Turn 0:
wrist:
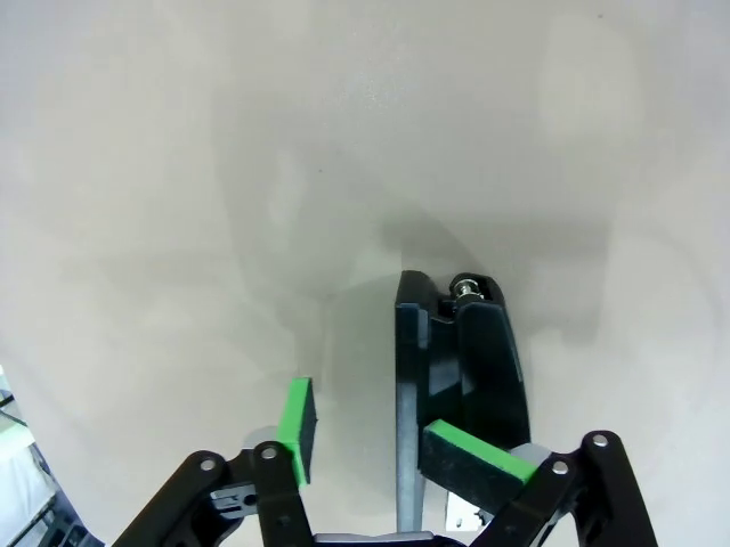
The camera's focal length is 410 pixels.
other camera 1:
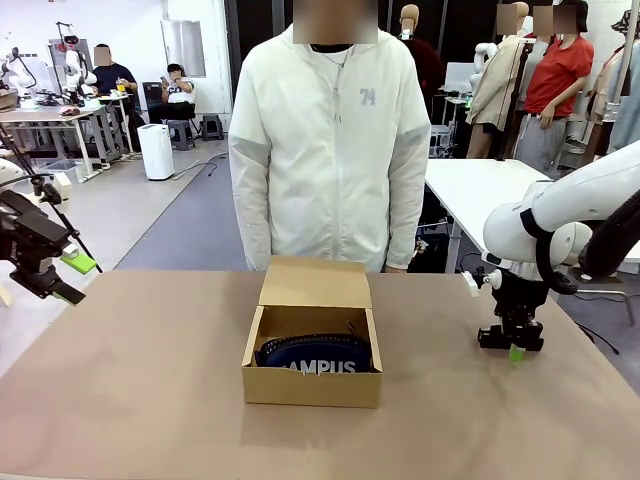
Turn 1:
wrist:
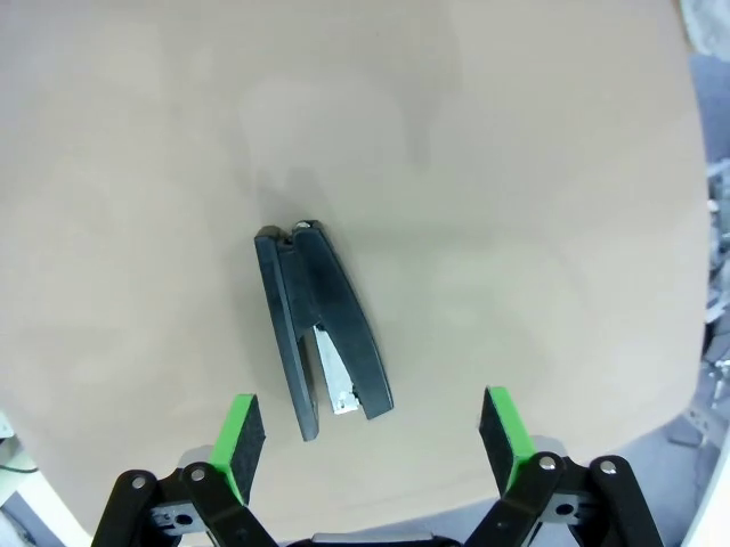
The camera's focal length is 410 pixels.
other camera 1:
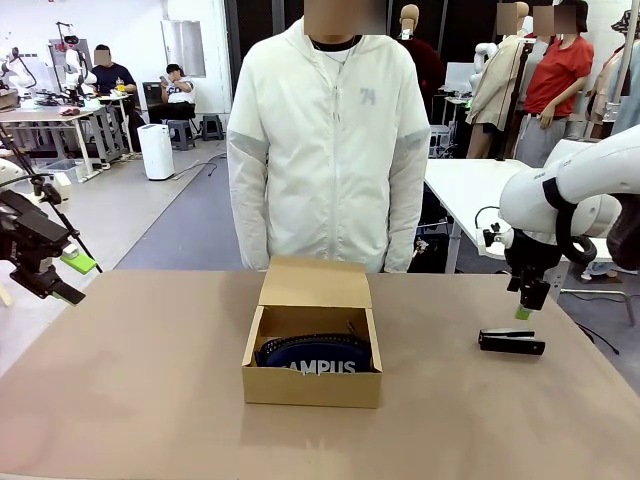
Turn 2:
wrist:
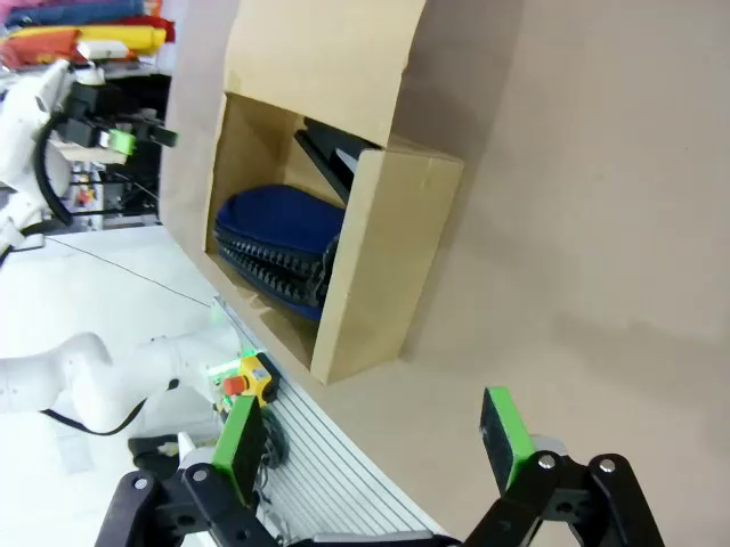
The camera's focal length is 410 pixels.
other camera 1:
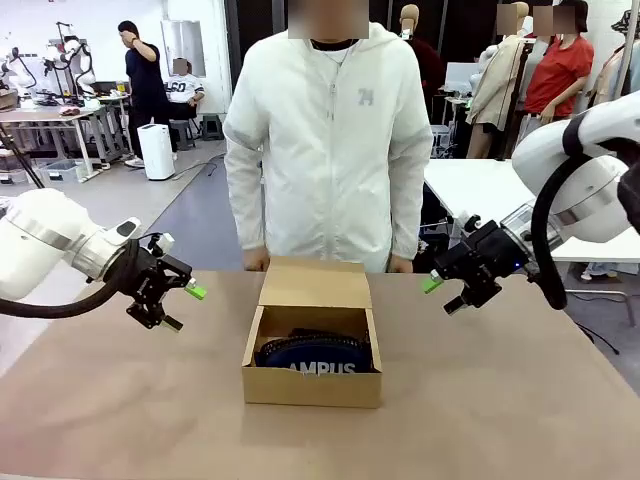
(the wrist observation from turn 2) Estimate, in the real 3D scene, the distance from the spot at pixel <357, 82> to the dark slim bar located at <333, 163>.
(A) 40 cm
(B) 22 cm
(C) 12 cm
C

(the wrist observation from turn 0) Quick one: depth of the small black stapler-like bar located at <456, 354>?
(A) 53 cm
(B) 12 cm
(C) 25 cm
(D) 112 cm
B

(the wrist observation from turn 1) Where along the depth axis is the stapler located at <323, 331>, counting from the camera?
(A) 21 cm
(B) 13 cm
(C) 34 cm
A

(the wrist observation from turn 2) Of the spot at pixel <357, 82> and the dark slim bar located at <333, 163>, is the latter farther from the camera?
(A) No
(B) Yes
B

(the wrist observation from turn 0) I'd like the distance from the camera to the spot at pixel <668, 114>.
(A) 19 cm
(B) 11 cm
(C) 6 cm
B

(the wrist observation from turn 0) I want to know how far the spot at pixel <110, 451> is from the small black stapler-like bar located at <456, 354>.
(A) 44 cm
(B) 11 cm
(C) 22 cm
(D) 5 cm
C

